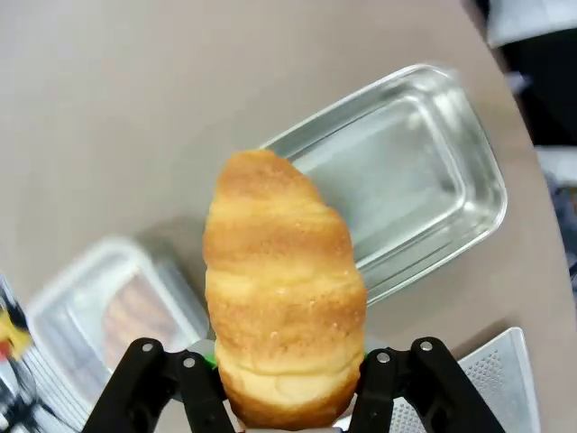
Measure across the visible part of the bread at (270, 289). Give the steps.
Real size ≈ 4.8 cm
Edge pixels: (205, 294), (364, 284)
Size in pixels = √((364 − 205)² + (294 − 284)²) = 159 px
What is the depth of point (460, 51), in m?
0.223
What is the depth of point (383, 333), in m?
0.278
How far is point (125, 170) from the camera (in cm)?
27.0
